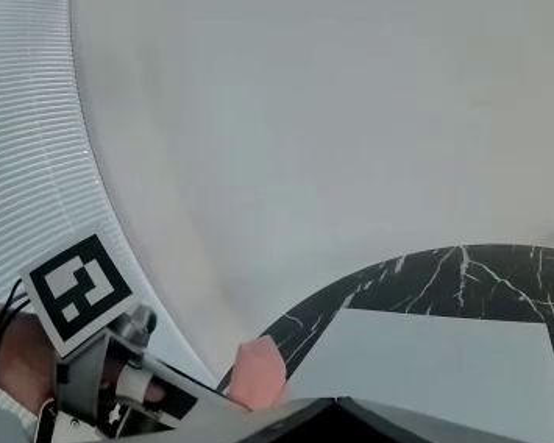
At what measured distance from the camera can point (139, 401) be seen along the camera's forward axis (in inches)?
4.74

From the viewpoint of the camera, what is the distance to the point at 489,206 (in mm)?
569

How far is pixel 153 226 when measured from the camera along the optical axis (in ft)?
3.14

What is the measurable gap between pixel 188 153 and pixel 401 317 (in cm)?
100.5

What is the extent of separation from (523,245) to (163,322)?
1.19 metres

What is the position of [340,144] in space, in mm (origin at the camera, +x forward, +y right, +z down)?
(745, 193, -252)

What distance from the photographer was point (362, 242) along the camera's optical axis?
31.18 inches

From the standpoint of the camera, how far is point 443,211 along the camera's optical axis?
0.64 metres

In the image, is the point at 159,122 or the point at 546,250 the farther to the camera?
the point at 159,122

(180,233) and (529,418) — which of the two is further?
(180,233)

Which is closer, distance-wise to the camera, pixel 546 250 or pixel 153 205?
pixel 546 250

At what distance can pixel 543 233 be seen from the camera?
485 mm

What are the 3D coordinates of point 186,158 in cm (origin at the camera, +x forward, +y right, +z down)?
(101.4, -37.4, -26.5)

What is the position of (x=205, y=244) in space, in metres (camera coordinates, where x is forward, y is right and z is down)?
(1.111, -0.331, 0.095)

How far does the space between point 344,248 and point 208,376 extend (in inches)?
33.02

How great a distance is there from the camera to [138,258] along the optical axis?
876 mm

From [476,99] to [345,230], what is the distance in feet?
1.95

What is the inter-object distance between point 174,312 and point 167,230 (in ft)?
1.11

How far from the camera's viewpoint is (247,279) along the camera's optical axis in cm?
106.6

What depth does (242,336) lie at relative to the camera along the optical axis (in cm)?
117.0

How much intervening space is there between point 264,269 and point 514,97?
1086 mm

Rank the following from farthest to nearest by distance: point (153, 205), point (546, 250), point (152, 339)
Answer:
1. point (153, 205)
2. point (152, 339)
3. point (546, 250)

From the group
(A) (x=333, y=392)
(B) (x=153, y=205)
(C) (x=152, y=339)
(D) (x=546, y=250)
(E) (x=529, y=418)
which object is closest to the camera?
(E) (x=529, y=418)
